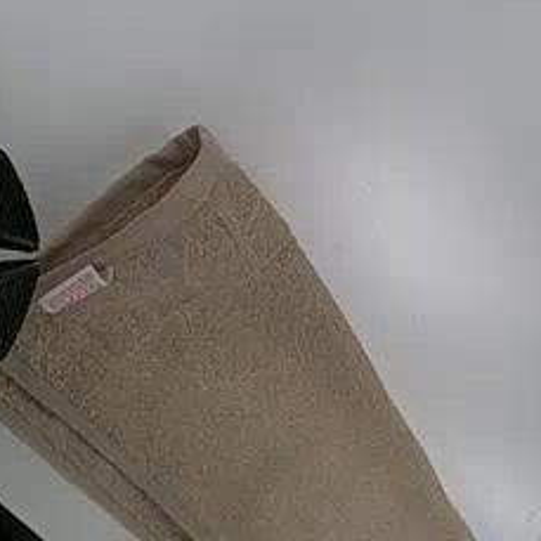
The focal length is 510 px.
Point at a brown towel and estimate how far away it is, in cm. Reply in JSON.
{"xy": [190, 390], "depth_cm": 27.4}
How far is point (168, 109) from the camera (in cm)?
25.1
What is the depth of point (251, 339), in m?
0.288
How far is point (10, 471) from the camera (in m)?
0.246
